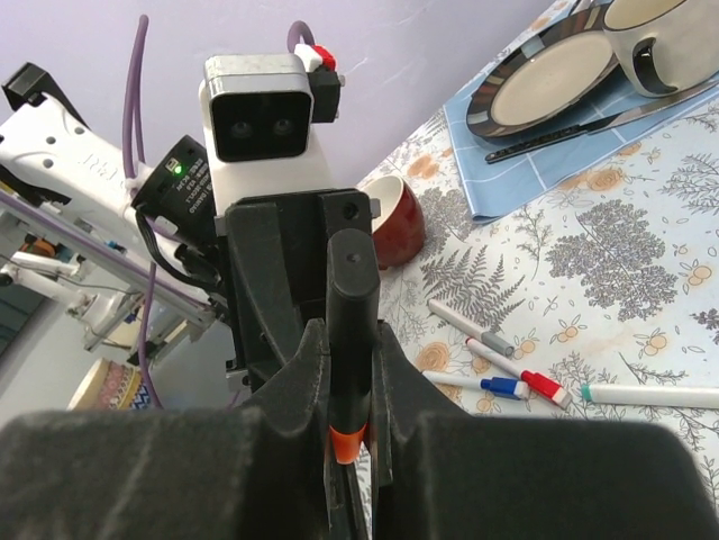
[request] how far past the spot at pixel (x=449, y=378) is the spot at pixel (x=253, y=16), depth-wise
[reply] Approximately 28.7 cm
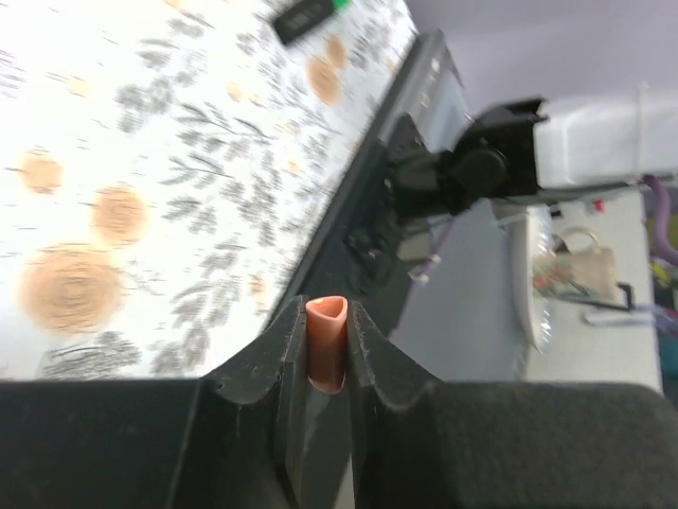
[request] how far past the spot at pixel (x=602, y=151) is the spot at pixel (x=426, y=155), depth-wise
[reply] Approximately 10.4 cm
